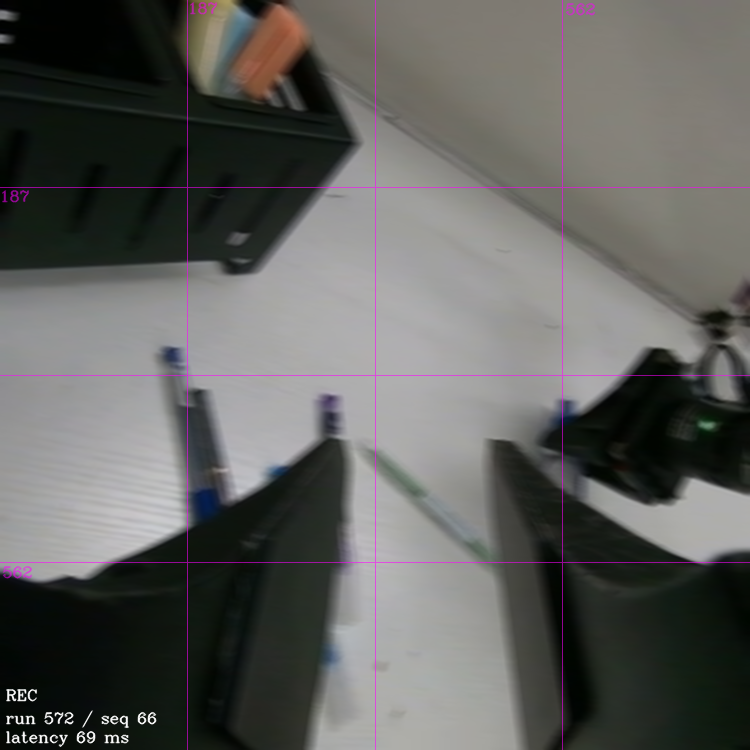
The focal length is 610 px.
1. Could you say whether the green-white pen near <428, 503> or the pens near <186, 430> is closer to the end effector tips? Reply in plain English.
Measured against the green-white pen near <428, 503> and the pens near <186, 430>, the gripper tips sit closer to the pens.
